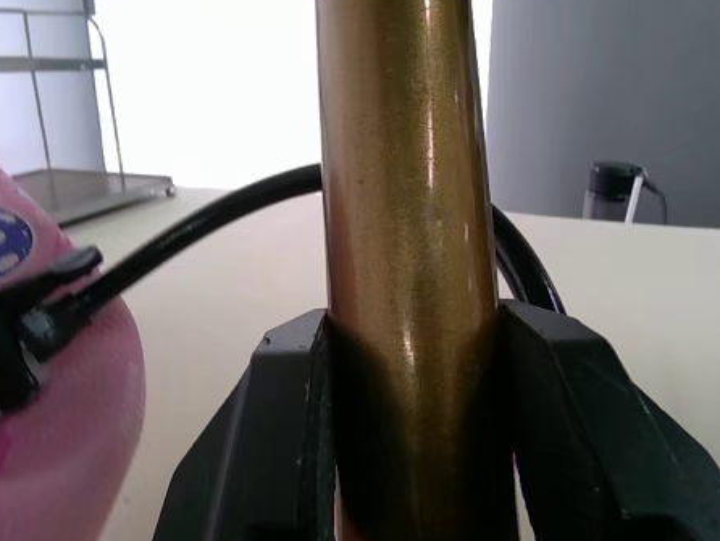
Q: What's nearer the camera in this picture, the gold tube located at (406, 197) or the hose located at (223, 204)?
A: The gold tube
Q: Looking at this photo, is the surface at (133, 264) or the surface at (707, 486) farther from where the picture was taken?
A: The surface at (133, 264)
Q: In this picture, how far from the camera is the surface at (509, 322) (centimeters)?
A: About 9.0cm
Q: Tell me how far into the scene the surface at (418, 144) sits, measured from the camera. Answer in centimeters.
A: About 9.1cm
Q: What's the as-the-crow-flies distance from the gold tube located at (406, 197) to the surface at (509, 322) (centimeters)?
A: About 2.3cm
Q: In this picture, how far from the camera is the surface at (320, 325) (centimeters)?
A: About 9.2cm
Q: Judging from the image, how far is the surface at (418, 144) from the hose located at (223, 204) (centimeters)?
A: About 8.2cm
Q: In terms of distance to the camera, which is greater: the surface at (10, 402) or the surface at (470, 104)?
A: The surface at (10, 402)
